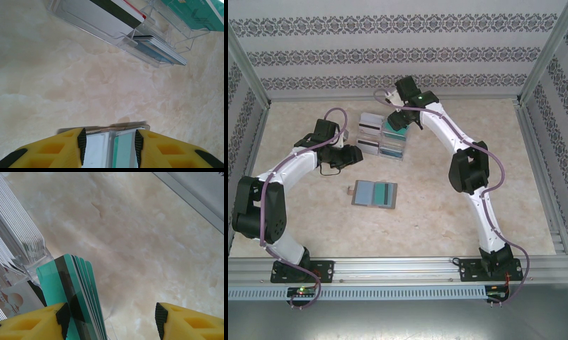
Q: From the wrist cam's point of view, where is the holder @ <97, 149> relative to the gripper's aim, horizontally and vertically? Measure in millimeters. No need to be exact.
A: 19 left and 95 down
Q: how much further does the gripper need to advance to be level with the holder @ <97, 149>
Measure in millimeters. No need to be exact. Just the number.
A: 64
